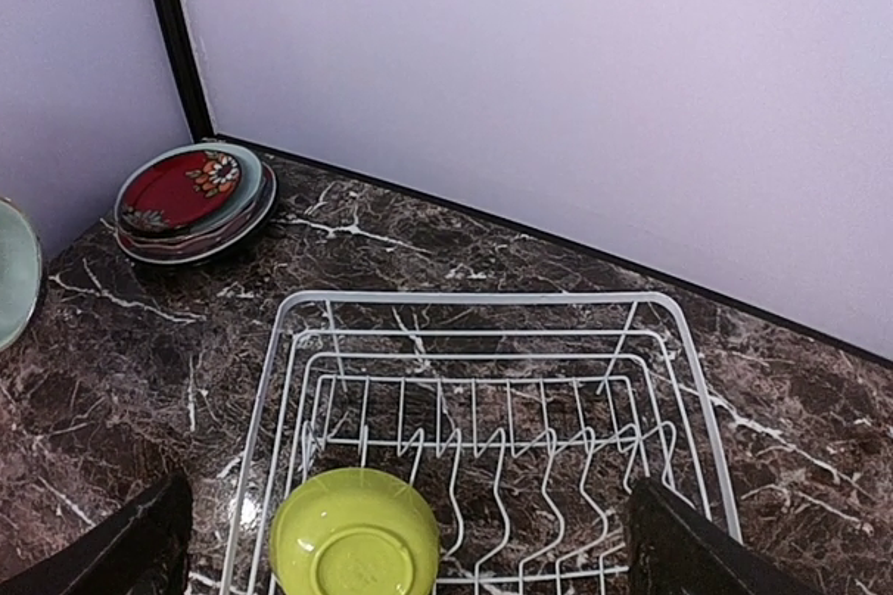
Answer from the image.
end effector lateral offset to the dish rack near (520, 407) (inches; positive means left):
-3.9
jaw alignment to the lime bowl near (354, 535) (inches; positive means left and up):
[1.2, -6.3]
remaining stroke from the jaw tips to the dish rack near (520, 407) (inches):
10.4
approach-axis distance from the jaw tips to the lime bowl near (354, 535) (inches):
3.8
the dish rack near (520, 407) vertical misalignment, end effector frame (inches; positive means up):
-8.5
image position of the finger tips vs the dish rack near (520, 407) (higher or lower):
lower
